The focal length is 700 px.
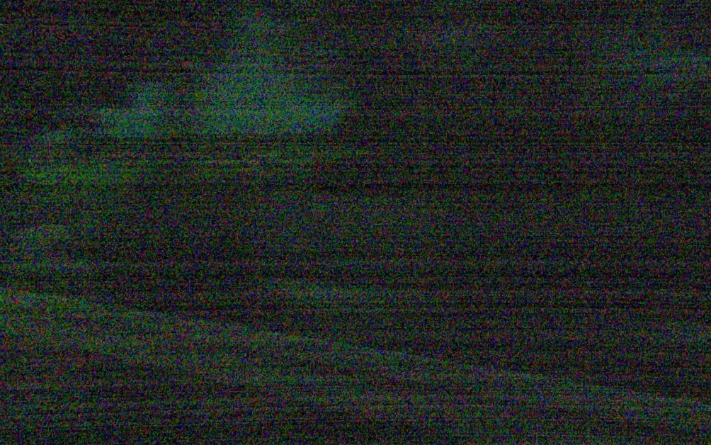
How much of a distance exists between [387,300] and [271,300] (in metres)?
4.67

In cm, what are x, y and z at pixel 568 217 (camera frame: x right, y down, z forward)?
(145, -3, 459)

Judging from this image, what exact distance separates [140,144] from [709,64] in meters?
6.79

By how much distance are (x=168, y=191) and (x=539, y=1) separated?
199 inches

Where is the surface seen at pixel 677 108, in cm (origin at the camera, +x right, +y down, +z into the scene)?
(242, -82, 490)

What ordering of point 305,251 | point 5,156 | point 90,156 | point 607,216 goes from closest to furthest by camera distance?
point 607,216
point 90,156
point 5,156
point 305,251

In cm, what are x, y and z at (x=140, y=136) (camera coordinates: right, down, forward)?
(-254, -101, 889)

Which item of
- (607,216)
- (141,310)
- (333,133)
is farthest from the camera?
(333,133)

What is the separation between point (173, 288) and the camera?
823 cm

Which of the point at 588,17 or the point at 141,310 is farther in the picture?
the point at 141,310

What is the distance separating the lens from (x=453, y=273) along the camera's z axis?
5.25 m

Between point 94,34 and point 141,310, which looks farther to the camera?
point 94,34

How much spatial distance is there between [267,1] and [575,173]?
5.11m

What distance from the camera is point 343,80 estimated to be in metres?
6.78

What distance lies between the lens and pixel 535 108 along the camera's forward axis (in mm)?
5078

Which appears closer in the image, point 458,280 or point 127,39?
point 458,280

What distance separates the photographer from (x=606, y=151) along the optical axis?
4801 mm

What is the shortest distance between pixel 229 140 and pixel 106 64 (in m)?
4.25

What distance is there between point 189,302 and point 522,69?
13.7 ft

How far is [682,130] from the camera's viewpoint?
16.4ft

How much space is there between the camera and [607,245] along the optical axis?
480cm

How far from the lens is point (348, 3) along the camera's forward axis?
6.84 meters

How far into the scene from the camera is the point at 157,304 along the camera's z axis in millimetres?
8331
